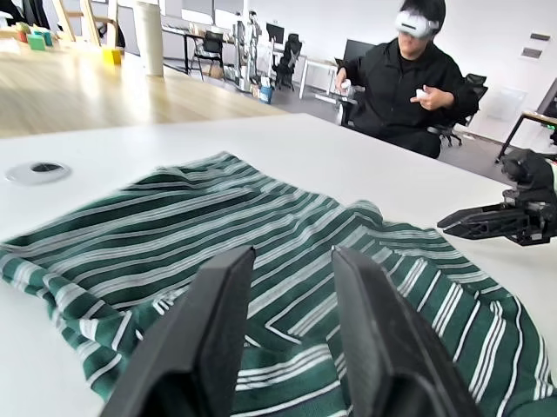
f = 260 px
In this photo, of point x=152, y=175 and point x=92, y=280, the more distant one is point x=152, y=175.
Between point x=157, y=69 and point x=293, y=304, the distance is 920mm.
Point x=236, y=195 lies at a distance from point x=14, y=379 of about 232mm.
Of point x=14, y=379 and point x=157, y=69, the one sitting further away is point x=157, y=69.
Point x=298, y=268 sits 235mm from the camera.
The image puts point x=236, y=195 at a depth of 316mm.
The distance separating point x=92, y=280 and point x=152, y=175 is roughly 147mm.
